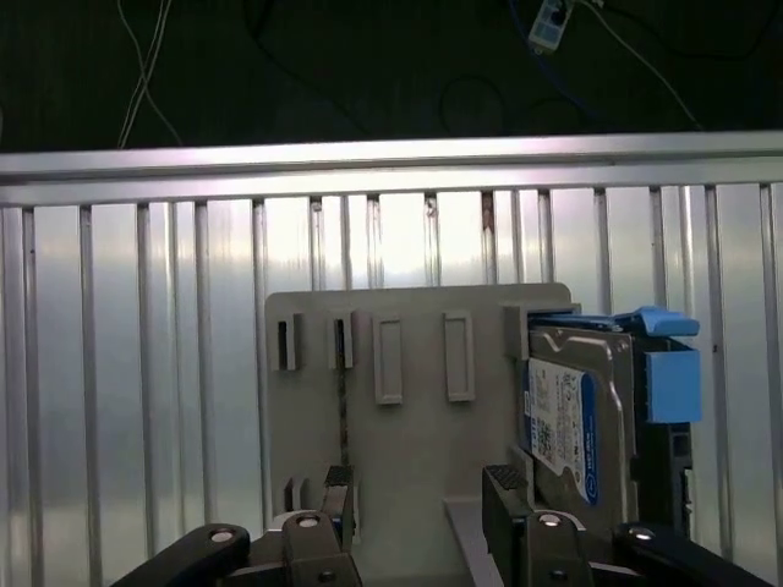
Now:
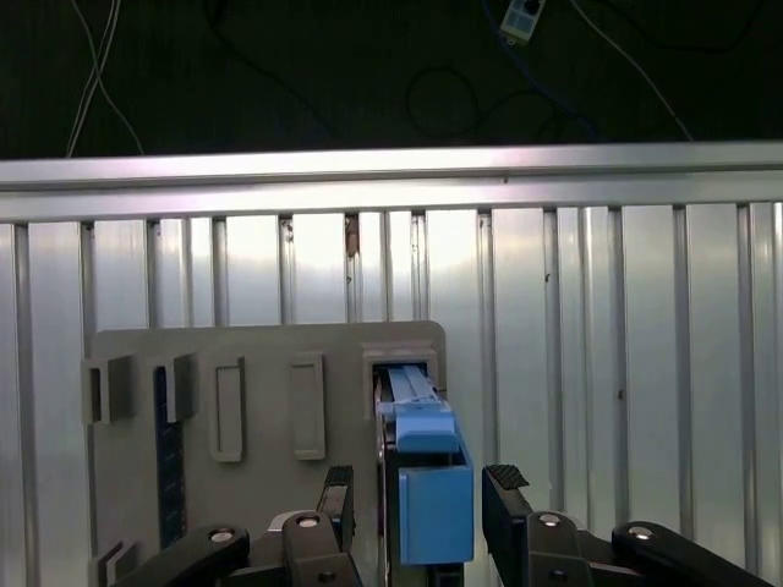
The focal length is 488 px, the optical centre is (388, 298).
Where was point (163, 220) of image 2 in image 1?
[324, 198]
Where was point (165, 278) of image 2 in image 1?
[327, 247]
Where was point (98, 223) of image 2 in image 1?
[268, 200]
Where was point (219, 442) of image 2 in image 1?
[383, 386]
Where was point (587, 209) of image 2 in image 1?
[686, 188]
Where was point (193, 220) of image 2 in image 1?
[351, 198]
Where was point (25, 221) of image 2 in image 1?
[204, 200]
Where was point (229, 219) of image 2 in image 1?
[382, 197]
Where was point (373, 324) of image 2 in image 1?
[511, 285]
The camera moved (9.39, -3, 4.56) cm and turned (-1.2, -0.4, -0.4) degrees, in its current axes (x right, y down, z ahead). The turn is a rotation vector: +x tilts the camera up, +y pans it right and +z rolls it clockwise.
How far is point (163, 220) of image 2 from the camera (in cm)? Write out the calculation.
Same point in image 1: (324, 198)
Lens distortion: small
Corrected for the turn = (324, 198) rotated by (1.2, 0.4, 0.4) degrees = (328, 187)
Parallax in x = 328 - 163 = 165 px
Pixels from centre = 328 - 388 = -60 px
Depth = (focal length * move right - pixels from centre * move ahead) / parallax = (488 * 9.39 - (-60) * 4.56) / 165 = (4582.32 - (-273.6)) / 165 = 4855.92 / 165 = 29.4 cm
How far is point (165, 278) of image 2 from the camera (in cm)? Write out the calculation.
Same point in image 1: (327, 247)
Lens distortion: small
Corrected for the turn = (327, 247) rotated by (1.2, 0.4, 0.4) degrees = (331, 236)
Parallax in x = 331 - 165 = 166 px
Pixels from centre = 331 - 388 = -57 px
Depth = (focal length * move right - pixels from centre * move ahead) / parallax = (488 * 9.39 - (-57) * 4.56) / 166 = (4582.32 - (-259.92)) / 166 = 4842.24 / 166 = 29.2 cm
